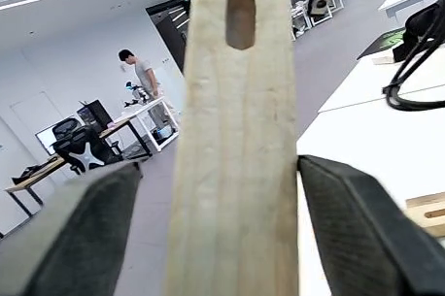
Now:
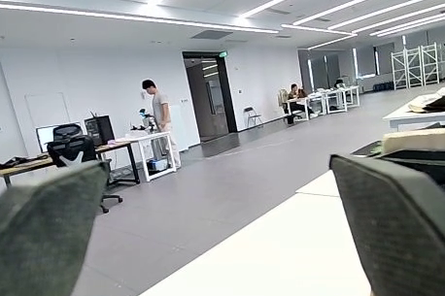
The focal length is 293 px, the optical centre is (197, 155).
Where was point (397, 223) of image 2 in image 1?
on the gripper
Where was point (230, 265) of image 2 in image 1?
hidden
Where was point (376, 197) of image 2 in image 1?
on the gripper
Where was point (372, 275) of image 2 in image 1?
on the gripper
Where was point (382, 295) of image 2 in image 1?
on the gripper
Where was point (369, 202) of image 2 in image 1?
on the gripper
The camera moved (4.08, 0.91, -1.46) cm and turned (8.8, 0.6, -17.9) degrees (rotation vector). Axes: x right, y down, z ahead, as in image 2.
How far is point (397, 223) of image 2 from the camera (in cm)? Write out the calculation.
In image 1: it moves with the camera, so can't triangulate
Depth by eye ~ 6.1 cm
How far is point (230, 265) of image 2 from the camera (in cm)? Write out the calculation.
In image 1: hidden, so can't triangulate
Depth by eye ~ 53.3 cm
